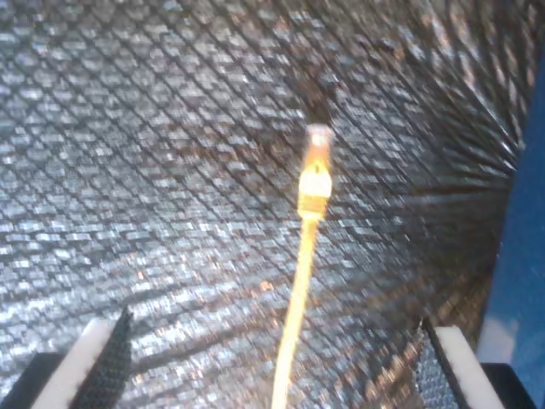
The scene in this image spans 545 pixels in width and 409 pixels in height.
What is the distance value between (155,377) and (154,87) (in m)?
0.139

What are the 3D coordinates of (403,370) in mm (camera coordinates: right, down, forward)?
(62, 84, 261)

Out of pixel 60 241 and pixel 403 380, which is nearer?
pixel 60 241

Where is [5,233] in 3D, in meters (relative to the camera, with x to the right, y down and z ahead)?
(-0.119, 0.013, 0.227)

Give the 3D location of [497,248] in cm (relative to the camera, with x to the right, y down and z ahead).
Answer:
(10.5, 2.2, 25.0)

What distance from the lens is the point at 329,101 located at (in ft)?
0.720

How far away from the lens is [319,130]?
8.80 inches

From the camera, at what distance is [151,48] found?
0.207 metres

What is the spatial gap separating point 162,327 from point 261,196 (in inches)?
3.14

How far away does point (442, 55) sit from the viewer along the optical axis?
21.7 centimetres

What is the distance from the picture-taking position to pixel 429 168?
234mm

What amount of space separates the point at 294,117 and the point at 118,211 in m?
0.087

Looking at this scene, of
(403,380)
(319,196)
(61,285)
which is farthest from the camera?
(403,380)

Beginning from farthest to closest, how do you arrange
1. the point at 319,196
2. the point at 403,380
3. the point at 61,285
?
1. the point at 403,380
2. the point at 61,285
3. the point at 319,196

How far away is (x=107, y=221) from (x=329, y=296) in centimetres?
10.7

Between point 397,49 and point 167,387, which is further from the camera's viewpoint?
point 167,387

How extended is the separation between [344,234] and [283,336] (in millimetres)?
59

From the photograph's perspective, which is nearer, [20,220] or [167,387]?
[20,220]

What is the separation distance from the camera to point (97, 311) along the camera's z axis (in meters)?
0.241

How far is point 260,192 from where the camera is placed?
23.0cm

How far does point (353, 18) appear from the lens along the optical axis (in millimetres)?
209

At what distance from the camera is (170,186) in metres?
0.226

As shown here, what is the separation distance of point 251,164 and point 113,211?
2.51 inches
